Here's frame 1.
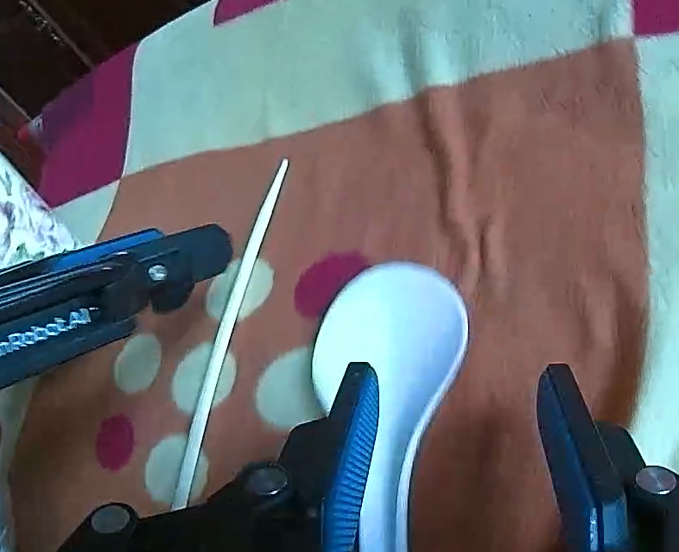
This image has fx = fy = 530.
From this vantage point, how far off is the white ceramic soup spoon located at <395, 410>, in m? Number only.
0.161
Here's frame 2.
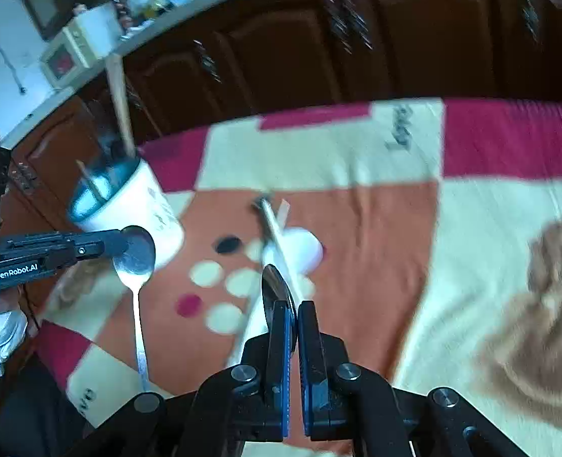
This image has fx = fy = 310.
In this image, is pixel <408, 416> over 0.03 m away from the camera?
Yes
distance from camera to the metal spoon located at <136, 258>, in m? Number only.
0.242
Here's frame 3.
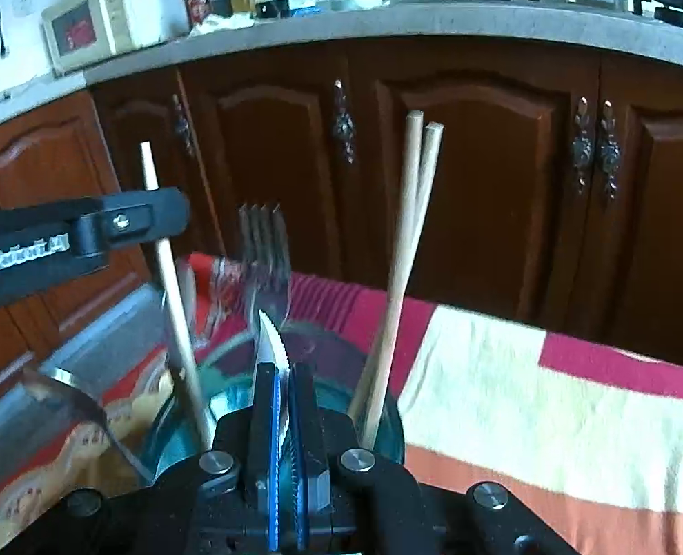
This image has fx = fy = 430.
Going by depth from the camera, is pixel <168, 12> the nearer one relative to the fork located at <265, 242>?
No
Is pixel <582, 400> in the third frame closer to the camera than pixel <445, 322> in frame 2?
No
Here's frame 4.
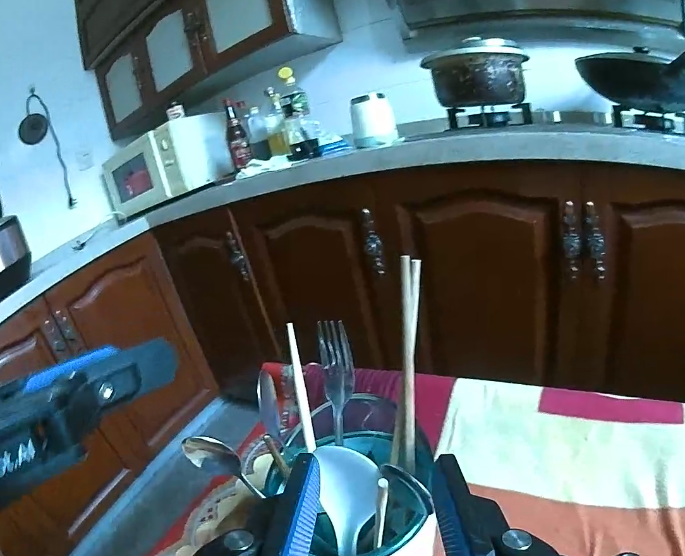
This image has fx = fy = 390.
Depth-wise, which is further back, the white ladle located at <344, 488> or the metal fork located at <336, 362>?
metal fork
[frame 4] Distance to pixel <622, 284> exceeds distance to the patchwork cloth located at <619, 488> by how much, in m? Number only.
0.335
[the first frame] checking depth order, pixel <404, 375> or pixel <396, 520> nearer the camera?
pixel <396, 520>
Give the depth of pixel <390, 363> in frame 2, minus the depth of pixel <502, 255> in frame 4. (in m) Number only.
-0.502
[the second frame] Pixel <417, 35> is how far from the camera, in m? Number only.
0.541
